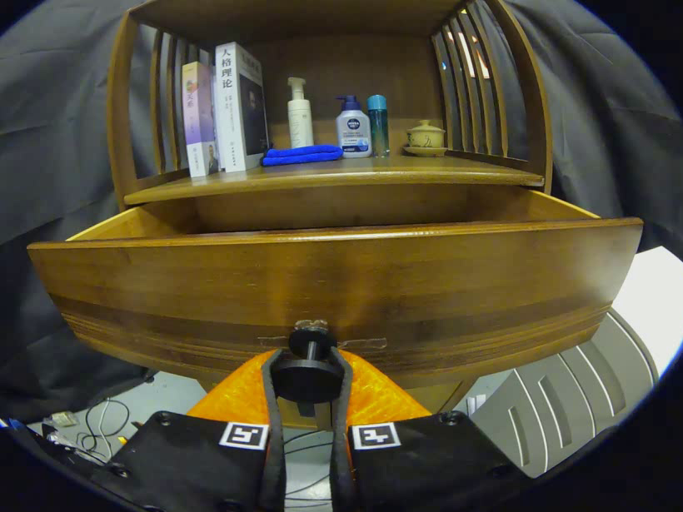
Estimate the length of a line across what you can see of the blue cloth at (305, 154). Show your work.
True size ≈ 13.2 cm
Edges: (263, 158), (342, 151)
Size in the image = √((342 - 263)² + (158 - 151)²) = 79 px
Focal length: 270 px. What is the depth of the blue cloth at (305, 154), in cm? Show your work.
Distance from the camera = focal length × true size / size in the image = 270 × 13.2 / 79 = 45.1 cm
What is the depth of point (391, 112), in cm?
52.7
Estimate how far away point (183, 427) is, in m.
0.055
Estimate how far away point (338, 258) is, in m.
0.117
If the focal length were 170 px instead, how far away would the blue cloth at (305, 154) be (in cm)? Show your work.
Distance from the camera = focal length × true size / size in the image = 170 × 13.2 / 79 = 28.4 cm
